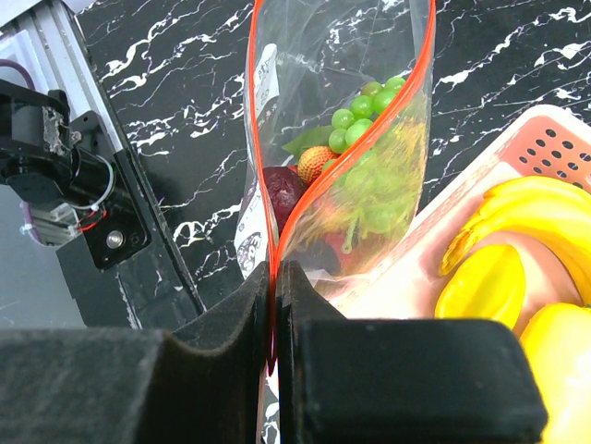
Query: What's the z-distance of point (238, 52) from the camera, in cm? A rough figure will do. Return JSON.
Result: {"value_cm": 43}
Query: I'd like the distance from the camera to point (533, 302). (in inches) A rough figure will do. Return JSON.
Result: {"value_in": 12}
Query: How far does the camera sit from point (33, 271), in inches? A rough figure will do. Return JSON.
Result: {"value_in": 17}
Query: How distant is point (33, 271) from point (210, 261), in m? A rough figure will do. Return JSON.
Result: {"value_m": 0.22}
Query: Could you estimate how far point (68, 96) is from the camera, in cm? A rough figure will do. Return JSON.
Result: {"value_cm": 47}
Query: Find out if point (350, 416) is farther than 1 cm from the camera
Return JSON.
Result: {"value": true}
